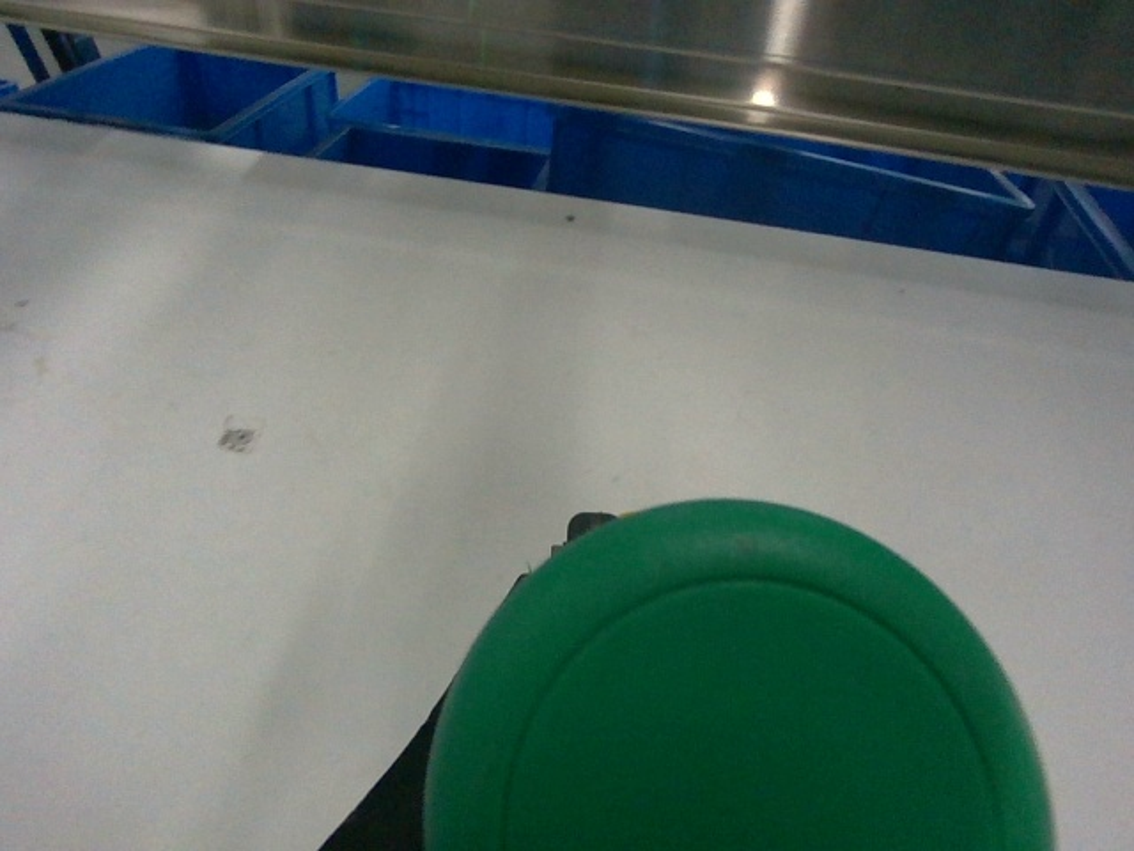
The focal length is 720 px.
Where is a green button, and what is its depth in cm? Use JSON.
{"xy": [745, 711], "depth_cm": 6.4}
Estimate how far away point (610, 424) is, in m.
0.350
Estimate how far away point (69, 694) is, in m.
0.249
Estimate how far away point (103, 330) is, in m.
0.371
